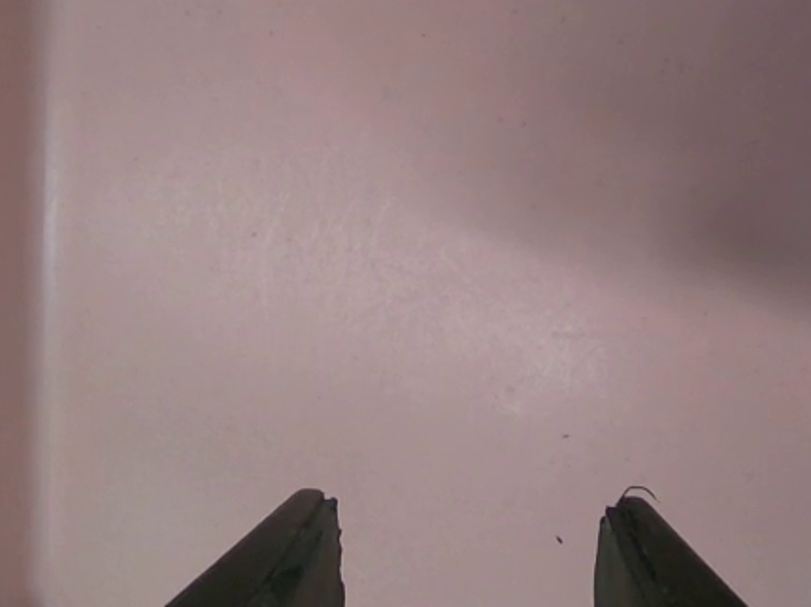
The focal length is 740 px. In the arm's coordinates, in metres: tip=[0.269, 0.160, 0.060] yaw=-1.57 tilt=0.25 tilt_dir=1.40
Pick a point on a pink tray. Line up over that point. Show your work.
Pink tray: pixel (463, 180)
Going straight down, the gripper lands at: (538, 358)
Error right in the image ~ -0.014 m
Error up in the image ~ 0.033 m
Image right, in the arm's axes = (cos(yaw), sin(yaw)) = (cos(-1.57), sin(-1.57)) = (0.001, -1.000)
Image up, in the arm's axes = (-sin(yaw), cos(yaw)) = (1.000, 0.001)
Move = error right * image right + error up * image up = -0.014 * (0.001, -1.000) + 0.033 * (1.000, 0.001) = (0.033, 0.014) m
Target = tip + move = (0.269, 0.160) + (0.033, 0.014) = (0.302, 0.174) m
Length of the move = sqrt(0.033**2 + 0.014**2) = 0.036 m
Lined up already (within 0.02 m)? 0.036 >= 0.02, so no
